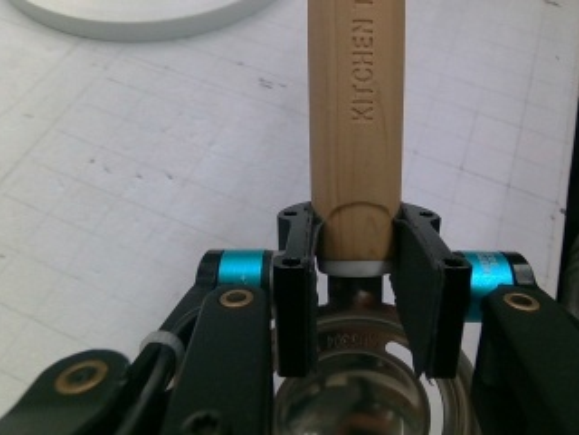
The distance from the camera to the spot at column 455, row 24 exceeds that to the handle at pixel column 355, row 116 by 5.8 inches.
Seen from the camera, the spot at column 62, row 169 lies at a depth of 7.6 inches.
Between the spot at column 190, row 42 and the spot at column 440, row 361, the greater distance from the camera belongs to the spot at column 190, row 42.
Ranking the spot at column 80, row 120 and the spot at column 221, row 292 by depth, the farther comes out as the spot at column 80, row 120.
The vector from the handle at pixel column 355, row 116 to the spot at column 221, row 292 has a length of 2.0 inches.
The distance between the lens and the spot at column 330, row 211 is 3.8 inches.
Going straight from the spot at column 440, row 361 to the spot at column 62, row 169 covers 7.4 inches.
